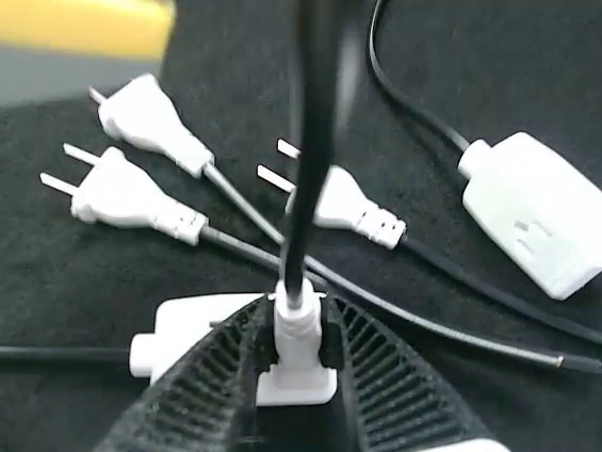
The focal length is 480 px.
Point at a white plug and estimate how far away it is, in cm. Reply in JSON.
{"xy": [117, 194], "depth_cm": 15.2}
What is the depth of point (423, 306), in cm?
15.4
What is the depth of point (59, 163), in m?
0.17
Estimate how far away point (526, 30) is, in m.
0.21
